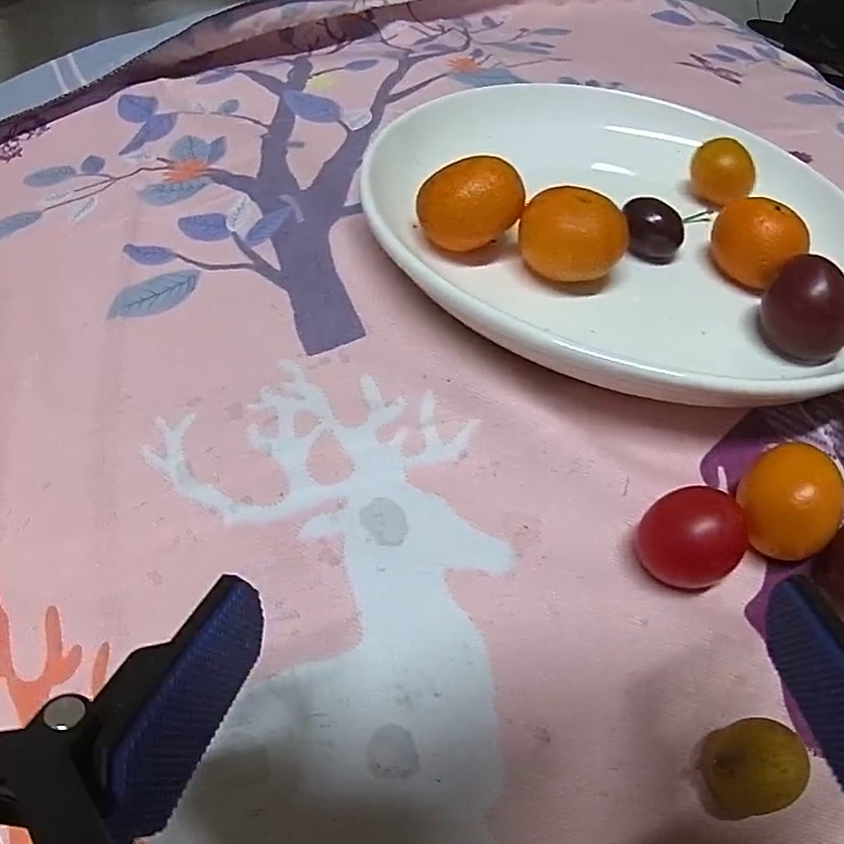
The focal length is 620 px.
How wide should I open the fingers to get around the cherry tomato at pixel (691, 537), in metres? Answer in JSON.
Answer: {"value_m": 0.031}
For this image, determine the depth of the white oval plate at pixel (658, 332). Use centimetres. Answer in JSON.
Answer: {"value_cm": 23.4}
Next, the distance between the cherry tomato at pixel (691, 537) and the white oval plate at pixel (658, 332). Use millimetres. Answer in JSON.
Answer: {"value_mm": 99}
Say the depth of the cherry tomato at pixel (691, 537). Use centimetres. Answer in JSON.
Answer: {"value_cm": 15.8}
